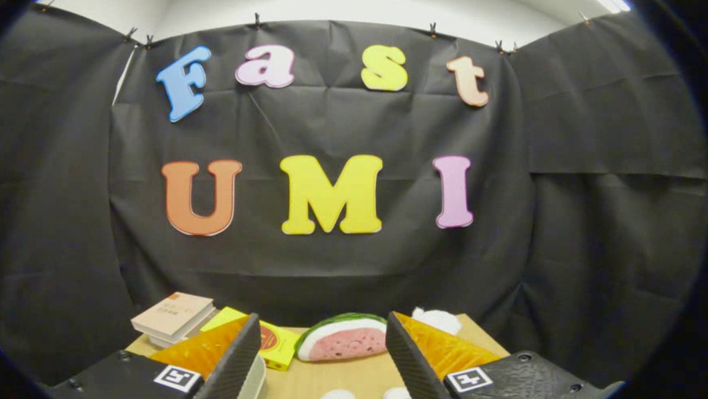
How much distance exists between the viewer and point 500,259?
995 mm

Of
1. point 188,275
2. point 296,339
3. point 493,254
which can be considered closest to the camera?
point 296,339

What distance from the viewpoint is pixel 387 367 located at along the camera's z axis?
583mm

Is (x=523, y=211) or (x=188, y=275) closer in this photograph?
(x=188, y=275)

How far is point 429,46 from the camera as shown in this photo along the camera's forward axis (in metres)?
0.91

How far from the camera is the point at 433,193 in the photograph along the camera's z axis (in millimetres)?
924

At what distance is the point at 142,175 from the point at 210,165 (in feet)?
1.03

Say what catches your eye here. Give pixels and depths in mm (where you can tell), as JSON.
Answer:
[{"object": "storage box", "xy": [245, 398]}, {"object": "watermelon-slice toy", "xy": [342, 338], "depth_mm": 613}, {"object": "yellow packet", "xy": [277, 342], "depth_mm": 619}]

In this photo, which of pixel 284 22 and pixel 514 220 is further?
pixel 514 220

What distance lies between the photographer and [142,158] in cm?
74.2

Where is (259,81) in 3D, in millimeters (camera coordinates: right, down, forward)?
(-337, -498, 809)

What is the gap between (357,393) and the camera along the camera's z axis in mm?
462

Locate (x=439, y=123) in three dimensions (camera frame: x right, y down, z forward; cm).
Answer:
(33.2, -33.4, 92.1)

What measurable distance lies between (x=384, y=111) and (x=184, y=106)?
764 mm

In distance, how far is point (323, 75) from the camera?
84.9cm

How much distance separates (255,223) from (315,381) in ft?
2.00

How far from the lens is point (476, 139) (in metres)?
0.94

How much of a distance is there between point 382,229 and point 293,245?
0.31 meters
